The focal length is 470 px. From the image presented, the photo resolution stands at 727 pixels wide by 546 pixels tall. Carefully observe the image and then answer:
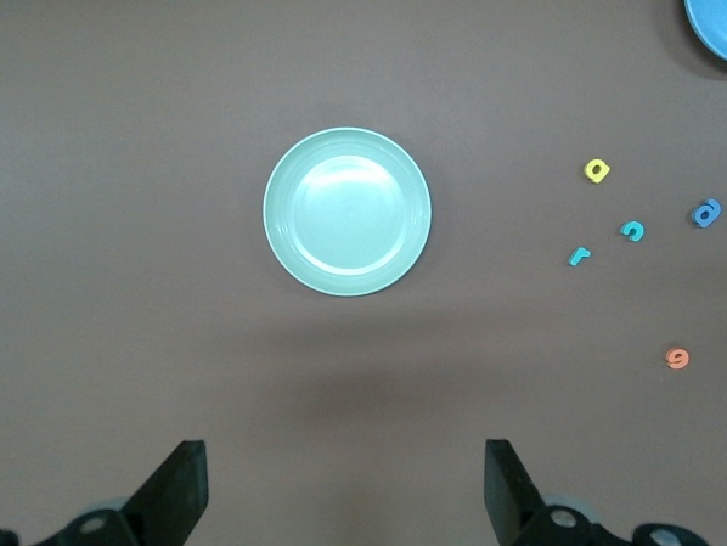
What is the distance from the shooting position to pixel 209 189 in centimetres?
58.0

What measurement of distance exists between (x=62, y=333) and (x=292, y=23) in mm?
481

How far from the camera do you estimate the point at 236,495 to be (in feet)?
2.074

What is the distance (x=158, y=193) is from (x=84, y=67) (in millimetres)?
170

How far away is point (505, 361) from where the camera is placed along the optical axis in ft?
1.960

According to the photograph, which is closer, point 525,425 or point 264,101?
point 264,101

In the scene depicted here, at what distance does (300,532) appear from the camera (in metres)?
0.636

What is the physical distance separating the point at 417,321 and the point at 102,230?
409 millimetres

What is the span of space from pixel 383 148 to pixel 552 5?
0.851 feet

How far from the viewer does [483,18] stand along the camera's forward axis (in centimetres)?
54.4

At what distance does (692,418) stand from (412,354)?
379mm

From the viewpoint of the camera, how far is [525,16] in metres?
0.542

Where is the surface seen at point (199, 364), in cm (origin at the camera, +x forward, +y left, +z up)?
(61.0, 21.0, -11.7)

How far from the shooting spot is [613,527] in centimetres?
62.2

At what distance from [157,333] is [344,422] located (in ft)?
0.871

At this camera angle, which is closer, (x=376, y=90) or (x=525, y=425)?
(x=376, y=90)

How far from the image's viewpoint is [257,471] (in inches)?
24.67

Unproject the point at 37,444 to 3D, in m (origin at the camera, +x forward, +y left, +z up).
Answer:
(0.631, 0.431, -0.227)

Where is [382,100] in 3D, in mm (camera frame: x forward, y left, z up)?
(560, -23, 206)

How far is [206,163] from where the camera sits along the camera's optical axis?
1.890 feet

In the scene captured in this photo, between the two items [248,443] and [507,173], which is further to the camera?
[248,443]
